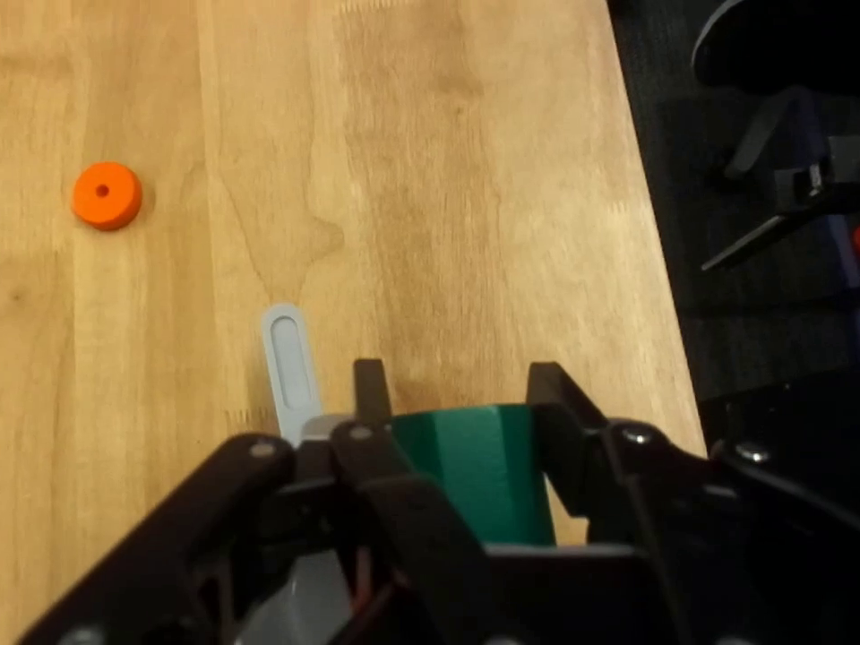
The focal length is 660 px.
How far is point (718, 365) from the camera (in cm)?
101.3
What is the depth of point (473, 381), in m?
0.316
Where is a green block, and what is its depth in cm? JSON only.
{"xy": [477, 467], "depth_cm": 15.0}
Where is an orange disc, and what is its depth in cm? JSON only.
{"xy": [107, 194], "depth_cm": 35.7}
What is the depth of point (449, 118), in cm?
34.7
